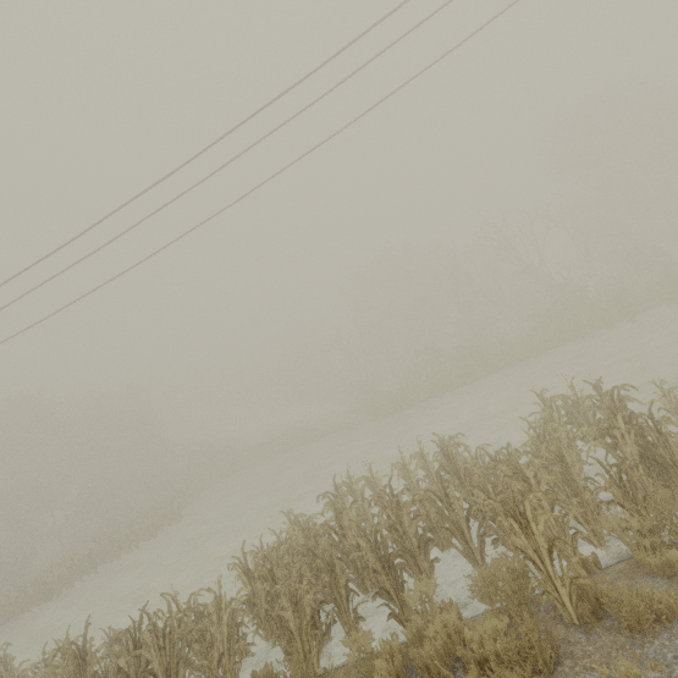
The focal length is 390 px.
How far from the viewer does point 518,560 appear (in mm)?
5493

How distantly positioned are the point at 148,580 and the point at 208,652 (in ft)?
46.4

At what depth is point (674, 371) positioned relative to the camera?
1236 centimetres

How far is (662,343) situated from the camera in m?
16.0

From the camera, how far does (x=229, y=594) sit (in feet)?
39.6

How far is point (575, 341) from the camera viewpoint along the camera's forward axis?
82.4 ft

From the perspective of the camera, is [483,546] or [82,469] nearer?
[483,546]

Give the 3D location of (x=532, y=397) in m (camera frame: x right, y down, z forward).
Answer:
(8.59, 2.61, 17.49)

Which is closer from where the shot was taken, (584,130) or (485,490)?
(485,490)

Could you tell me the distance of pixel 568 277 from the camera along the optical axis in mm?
31844

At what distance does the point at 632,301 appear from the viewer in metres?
23.0

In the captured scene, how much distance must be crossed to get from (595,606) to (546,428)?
437 cm

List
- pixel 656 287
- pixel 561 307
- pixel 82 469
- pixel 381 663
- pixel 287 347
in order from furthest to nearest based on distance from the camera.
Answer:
pixel 287 347 > pixel 82 469 > pixel 561 307 > pixel 656 287 > pixel 381 663

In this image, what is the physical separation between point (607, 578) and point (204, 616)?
6717mm

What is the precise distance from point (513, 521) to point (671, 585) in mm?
1814

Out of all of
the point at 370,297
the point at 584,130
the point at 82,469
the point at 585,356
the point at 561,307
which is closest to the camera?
the point at 585,356

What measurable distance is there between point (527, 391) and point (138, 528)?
27306 millimetres

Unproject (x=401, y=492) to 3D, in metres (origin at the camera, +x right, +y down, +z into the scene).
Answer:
(1.28, 3.16, 8.06)

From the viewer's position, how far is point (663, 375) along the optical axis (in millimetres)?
12496

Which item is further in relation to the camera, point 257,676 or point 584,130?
point 584,130

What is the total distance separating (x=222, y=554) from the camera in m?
16.6
